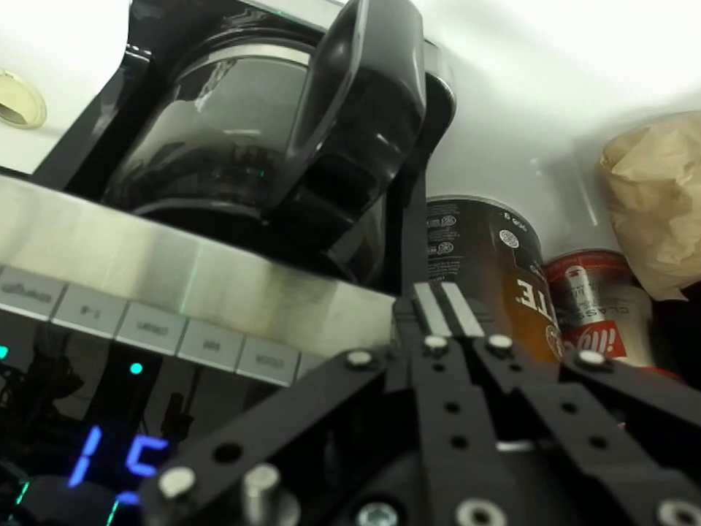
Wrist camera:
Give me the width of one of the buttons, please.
1.6 centimetres
